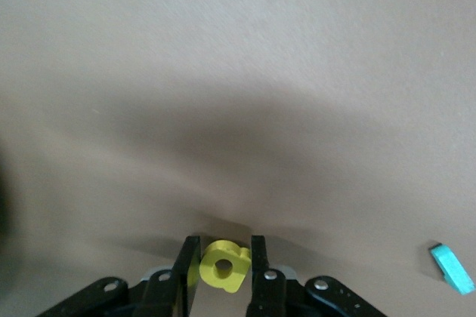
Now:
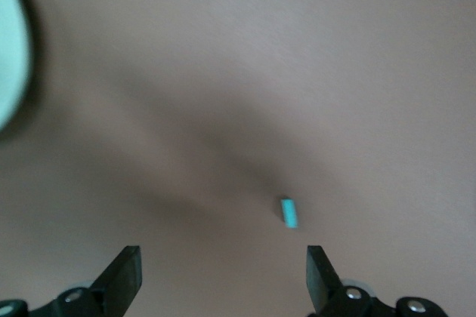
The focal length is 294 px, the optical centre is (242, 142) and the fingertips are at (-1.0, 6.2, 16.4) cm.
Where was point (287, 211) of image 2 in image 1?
[447, 267]
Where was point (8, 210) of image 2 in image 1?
out of view
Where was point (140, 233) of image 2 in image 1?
out of view
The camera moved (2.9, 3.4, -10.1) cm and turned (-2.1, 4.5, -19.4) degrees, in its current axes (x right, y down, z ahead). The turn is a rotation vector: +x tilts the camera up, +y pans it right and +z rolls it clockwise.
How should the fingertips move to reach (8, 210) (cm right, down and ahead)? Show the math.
Match in image 1: out of view, so can't triangulate
Depth by eye ~ 27.8 cm
Right of the camera ~ -22.4 cm
Down from the camera ~ 6.5 cm
Offset = (right, down, depth) - fingertips = (-22.4, 6.5, 27.8) - (-1.0, 6.2, 16.4) = (-21.4, 0.3, 11.4) cm
Between the fingers? no
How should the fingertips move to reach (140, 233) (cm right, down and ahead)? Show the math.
Match in image 1: out of view, so can't triangulate
Depth by eye ~ 28.2 cm
Right of the camera ~ -9.9 cm
Down from the camera ~ 8.9 cm
Offset = (right, down, depth) - fingertips = (-9.9, 8.9, 28.2) - (-1.0, 6.2, 16.4) = (-8.9, 2.7, 11.8) cm
Between the fingers? no
